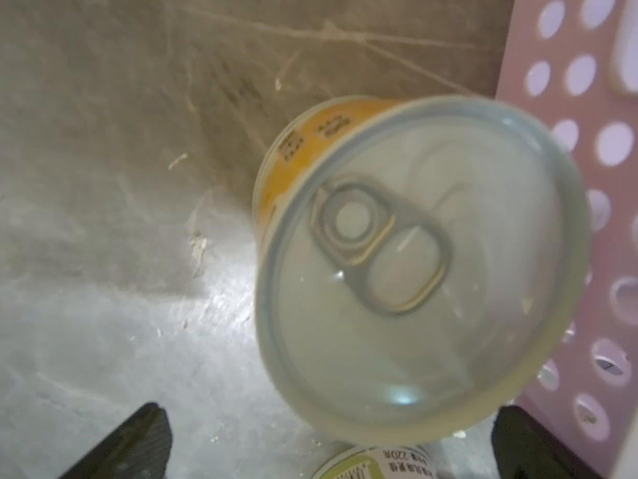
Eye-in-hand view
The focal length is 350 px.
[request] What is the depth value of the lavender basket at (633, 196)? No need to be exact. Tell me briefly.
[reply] The lavender basket at (633, 196) sits about 68 millimeters away.
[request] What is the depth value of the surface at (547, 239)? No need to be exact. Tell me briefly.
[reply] The surface at (547, 239) sits about 74 millimeters away.
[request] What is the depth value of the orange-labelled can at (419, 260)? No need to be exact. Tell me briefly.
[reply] The orange-labelled can at (419, 260) sits about 72 millimeters away.
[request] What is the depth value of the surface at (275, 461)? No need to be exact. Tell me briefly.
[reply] The surface at (275, 461) sits about 164 millimeters away.
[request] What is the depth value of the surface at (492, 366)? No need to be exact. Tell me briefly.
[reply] The surface at (492, 366) sits about 84 millimeters away.
